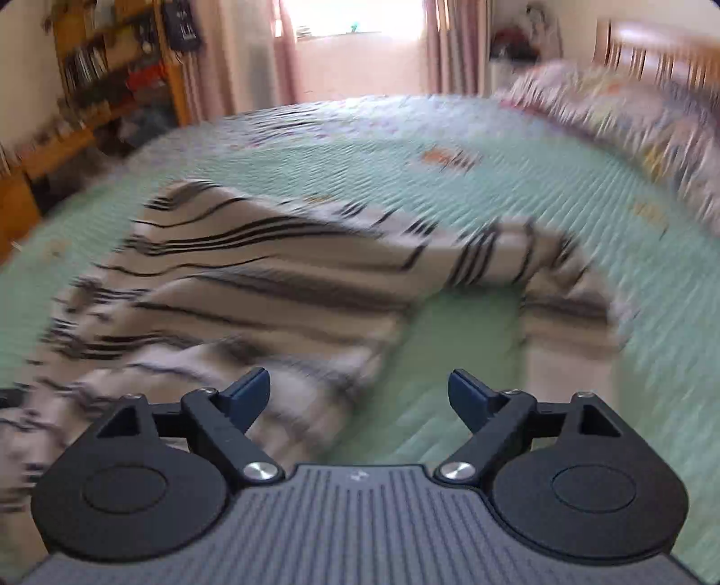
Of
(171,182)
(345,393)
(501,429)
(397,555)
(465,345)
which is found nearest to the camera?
(397,555)

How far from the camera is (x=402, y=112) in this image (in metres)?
0.973

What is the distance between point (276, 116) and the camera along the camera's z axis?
1119 mm

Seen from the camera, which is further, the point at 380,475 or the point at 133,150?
the point at 133,150

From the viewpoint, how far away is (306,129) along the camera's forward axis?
872mm

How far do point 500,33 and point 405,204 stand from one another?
209.8cm

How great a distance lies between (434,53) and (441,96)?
910 mm

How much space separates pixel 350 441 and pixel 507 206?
1.208ft

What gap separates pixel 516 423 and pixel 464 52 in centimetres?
239.1

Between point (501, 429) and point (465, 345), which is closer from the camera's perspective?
point (501, 429)

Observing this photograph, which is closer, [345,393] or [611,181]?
[345,393]

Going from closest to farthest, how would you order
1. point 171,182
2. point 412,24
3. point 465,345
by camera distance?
point 465,345
point 171,182
point 412,24

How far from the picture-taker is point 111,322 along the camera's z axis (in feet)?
0.798

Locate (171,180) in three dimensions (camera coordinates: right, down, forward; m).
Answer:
(-0.444, -0.263, 0.671)

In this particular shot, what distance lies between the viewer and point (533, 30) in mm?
1451

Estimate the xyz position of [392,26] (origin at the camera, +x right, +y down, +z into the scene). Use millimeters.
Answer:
(223, -1830, 1773)

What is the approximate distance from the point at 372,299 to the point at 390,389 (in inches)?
2.77

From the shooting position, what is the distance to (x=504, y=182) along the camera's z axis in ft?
1.594

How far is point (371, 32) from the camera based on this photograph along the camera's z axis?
1.804 metres

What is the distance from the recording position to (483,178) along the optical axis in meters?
0.500

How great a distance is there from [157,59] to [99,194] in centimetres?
149.8

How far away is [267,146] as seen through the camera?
0.767 m

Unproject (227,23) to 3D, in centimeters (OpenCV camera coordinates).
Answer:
(-87.2, -176.3, 153.7)
